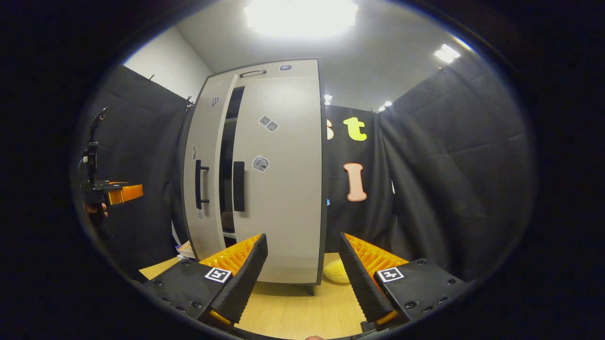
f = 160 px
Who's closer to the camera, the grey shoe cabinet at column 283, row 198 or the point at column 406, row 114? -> Pretty sure it's the grey shoe cabinet at column 283, row 198.
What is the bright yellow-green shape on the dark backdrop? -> It is a letter t.
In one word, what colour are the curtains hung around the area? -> Black
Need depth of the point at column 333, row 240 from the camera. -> The depth is 0.976 meters.
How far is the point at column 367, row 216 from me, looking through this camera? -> Its depth is about 0.987 meters.
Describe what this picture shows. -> A wide-angle view shows a gripper with orange and black fingers in front of a pale cabinet with dark handles, with dark curtains around it.
